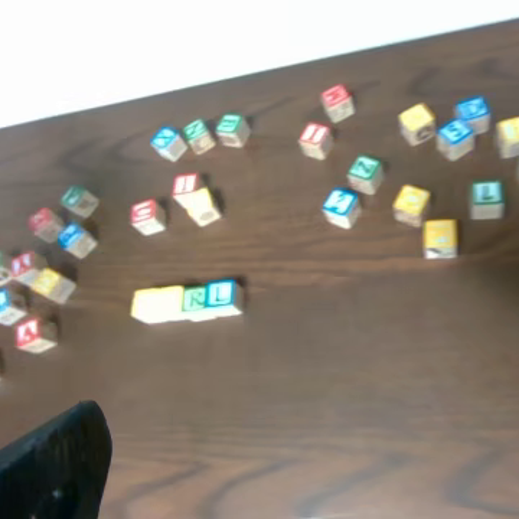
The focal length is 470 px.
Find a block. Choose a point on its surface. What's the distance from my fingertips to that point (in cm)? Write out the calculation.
Where the fingertips would meet: at (328, 429), depth: about 9.5 cm
Block: at (415, 120), depth: about 54.8 cm
Ahead = object depth - fingertip depth = 54.8 - 9.5 = 45.3 cm
Right of the fingertips: about 10.1 cm
Down from the fingertips: about -19.5 cm
Straight-line distance = sqrt(ahead^2 + right^2 + down^2) = sqrt(45.3^2 + 10.1^2 + (-19.5)^2) = 50.3 cm
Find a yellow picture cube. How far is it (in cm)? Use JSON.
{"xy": [515, 136], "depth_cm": 51.1}
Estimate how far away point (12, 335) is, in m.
0.586
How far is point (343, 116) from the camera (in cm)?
60.9
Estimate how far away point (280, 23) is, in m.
0.619
